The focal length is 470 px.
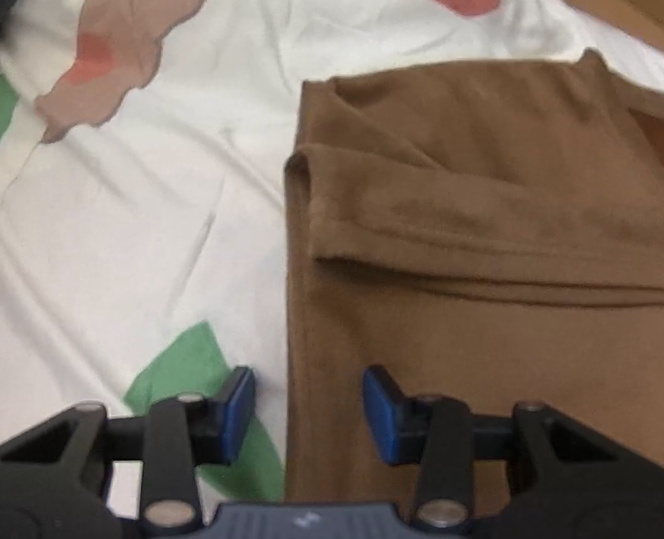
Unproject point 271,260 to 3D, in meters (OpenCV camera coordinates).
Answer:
(-0.024, -0.004, 0.184)

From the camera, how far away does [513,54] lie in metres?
0.238

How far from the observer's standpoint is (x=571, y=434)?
0.082 meters

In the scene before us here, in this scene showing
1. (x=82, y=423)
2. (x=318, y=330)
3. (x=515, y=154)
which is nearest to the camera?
(x=82, y=423)

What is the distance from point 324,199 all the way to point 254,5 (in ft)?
0.403

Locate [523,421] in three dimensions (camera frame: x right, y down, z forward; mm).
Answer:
(41, 32, 88)

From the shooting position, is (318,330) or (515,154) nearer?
(318,330)

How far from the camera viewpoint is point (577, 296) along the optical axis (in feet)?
0.611

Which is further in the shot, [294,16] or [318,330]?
[294,16]

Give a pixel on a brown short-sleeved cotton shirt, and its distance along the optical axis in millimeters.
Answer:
(532, 265), 185 millimeters

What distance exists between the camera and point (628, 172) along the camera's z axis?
215 mm

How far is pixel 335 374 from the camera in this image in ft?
0.500

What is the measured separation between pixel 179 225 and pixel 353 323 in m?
0.082

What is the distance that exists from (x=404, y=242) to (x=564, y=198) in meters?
0.095

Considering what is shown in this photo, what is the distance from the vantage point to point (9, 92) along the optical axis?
205 millimetres

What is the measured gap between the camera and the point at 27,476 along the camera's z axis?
5.8 cm

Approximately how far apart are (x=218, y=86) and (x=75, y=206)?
89 millimetres

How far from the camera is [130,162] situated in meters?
0.191
